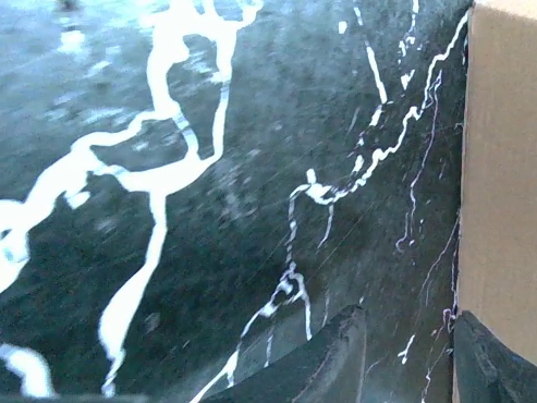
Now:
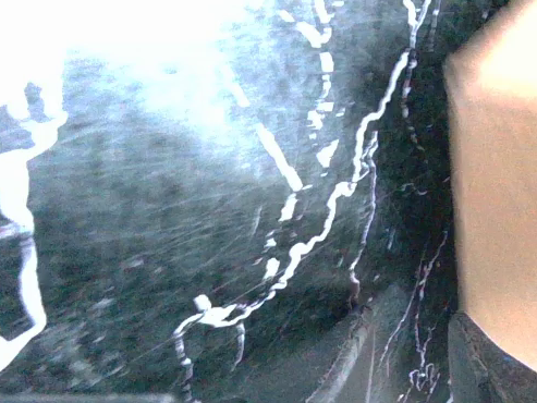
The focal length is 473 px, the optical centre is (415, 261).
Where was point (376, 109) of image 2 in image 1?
[443, 51]
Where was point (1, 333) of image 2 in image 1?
[198, 152]
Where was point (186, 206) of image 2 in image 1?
[314, 92]
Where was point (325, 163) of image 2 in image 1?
[404, 86]
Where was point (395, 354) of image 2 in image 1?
[434, 284]
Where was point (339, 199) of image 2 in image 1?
[410, 120]
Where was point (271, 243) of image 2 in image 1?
[361, 142]
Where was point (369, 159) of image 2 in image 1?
[434, 92]
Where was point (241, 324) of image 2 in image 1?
[331, 206]
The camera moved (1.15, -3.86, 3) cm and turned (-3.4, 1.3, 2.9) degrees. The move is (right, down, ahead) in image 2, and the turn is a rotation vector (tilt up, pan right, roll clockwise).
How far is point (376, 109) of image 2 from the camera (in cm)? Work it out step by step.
Same point in image 1: (443, 51)
Lens distortion: small
With the camera's turn undone = (443, 51) rotated by (3.4, -1.3, -2.9) degrees = (421, 16)
Disparity in y = 16 - 109 = -93 px
Pixels from centre = 16 - 261 = -245 px
Depth = (focal length * move down - pixels from centre * move ahead) / disparity = (473 * (-3.86) - (-245) * 3) / (-93) = (-1825.78 - (-735)) / (-93) = -1090.78 / (-93) = 11.7 cm
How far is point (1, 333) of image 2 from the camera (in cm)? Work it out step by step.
Same point in image 1: (198, 152)
Lens distortion: too large to triangulate
Depth ≈ 7.1 cm
